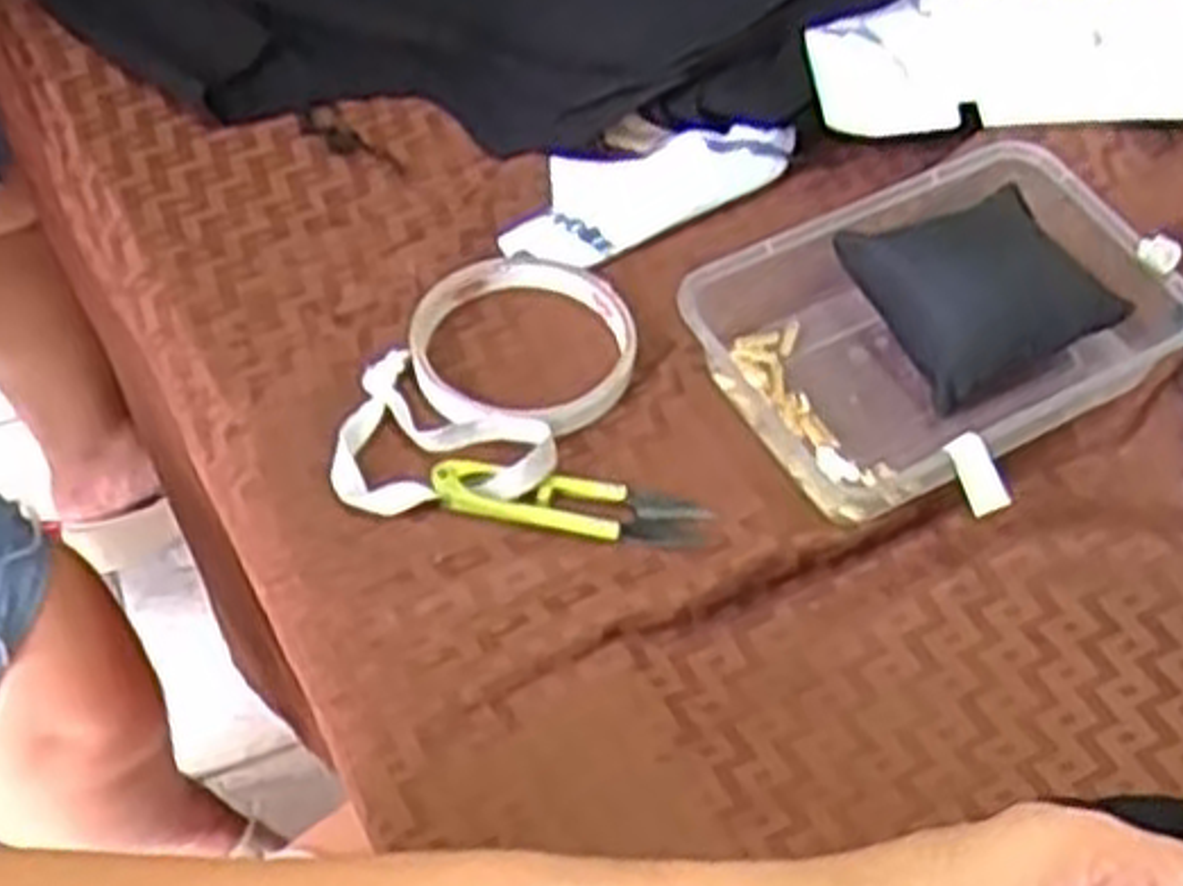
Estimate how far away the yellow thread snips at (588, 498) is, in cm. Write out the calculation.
Edges: (429, 483), (710, 530)
Actual size ~ 10.3 cm
Size in the image = sqrt((710 - 429)**2 + (530 - 483)**2) = 285 px
Focal length ~ 1450 px
Distance = focal length * actual size / size in the image = 1450 * 10.3 / 285 = 52.4 cm
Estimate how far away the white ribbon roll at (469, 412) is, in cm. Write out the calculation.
Edges: (589, 271), (361, 513)
Actual size ~ 12.5 cm
Size in the image = sqrt((589 - 361)**2 + (513 - 271)**2) = 332 px
Distance = focal length * actual size / size in the image = 1450 * 12.5 / 332 = 54.6 cm
